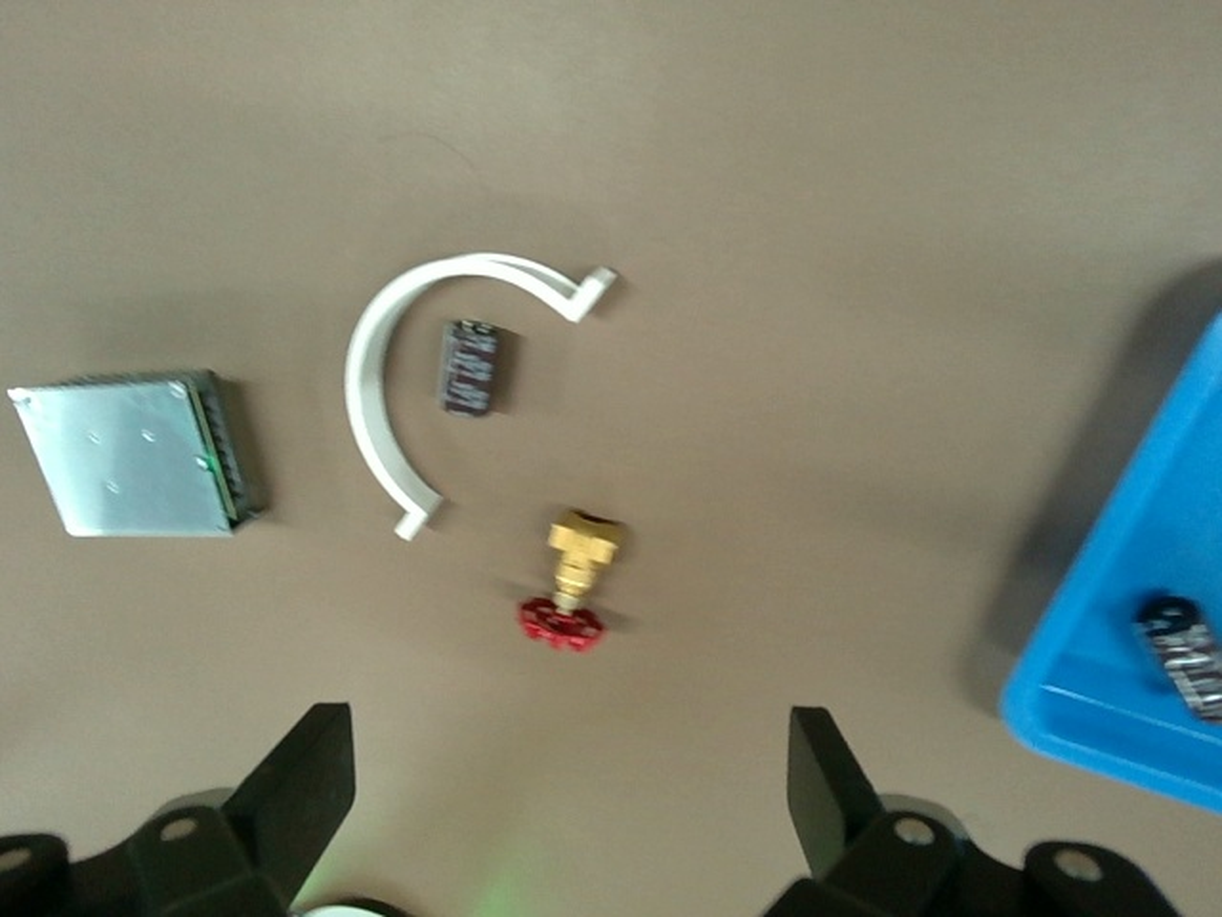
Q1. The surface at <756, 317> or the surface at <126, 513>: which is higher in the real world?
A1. The surface at <126, 513>.

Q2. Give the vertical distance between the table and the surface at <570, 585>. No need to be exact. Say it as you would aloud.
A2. Three centimetres.

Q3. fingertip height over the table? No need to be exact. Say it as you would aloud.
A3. Twenty-six centimetres.

